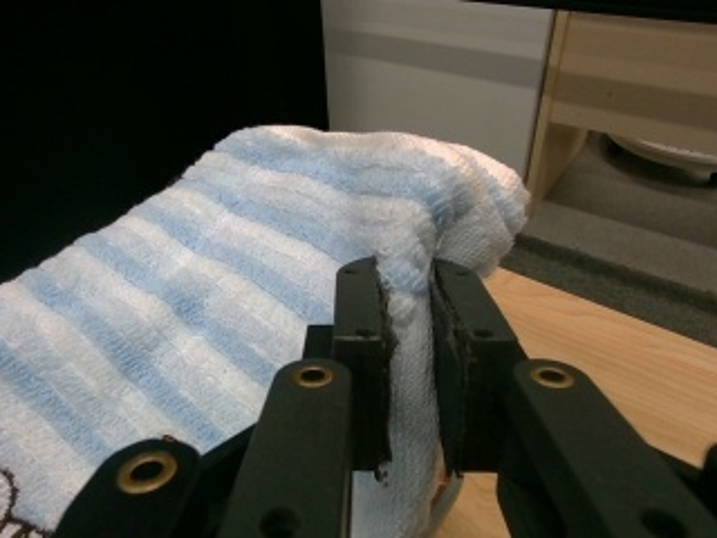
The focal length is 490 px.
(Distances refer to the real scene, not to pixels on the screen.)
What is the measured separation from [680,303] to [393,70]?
3.209 feet

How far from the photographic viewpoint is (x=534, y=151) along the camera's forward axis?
4.410 ft

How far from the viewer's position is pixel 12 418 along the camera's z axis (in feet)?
0.295

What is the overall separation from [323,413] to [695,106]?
4.380 feet

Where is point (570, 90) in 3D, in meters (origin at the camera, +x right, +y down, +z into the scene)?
(0.531, -0.447, 1.214)

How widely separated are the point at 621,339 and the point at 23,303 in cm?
39.9

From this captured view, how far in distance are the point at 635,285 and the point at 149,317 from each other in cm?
137.2

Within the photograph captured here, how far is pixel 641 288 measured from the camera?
124.1 cm

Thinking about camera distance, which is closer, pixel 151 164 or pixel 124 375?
pixel 124 375

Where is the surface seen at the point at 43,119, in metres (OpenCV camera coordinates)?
(-0.685, -0.325, 1.055)

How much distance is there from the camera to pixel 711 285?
122.2 cm

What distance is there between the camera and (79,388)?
9.3 centimetres

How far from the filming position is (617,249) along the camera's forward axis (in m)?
1.344

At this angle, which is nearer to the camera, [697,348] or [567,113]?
[697,348]

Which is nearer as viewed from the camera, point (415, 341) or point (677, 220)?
point (415, 341)

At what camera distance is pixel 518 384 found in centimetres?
6.6

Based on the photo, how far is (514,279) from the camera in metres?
0.444
